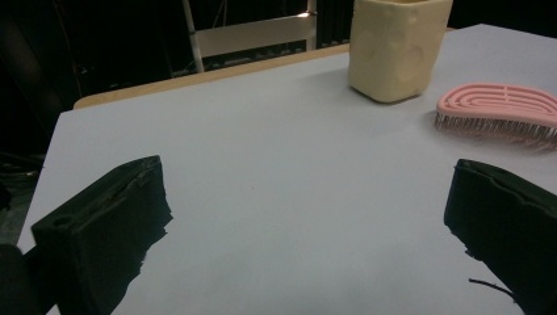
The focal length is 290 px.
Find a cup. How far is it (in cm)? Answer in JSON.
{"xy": [400, 26], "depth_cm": 28.6}
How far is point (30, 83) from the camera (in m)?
1.149
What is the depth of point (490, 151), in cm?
26.7
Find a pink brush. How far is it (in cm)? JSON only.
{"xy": [509, 112], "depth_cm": 25.6}
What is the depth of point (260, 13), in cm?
189.1
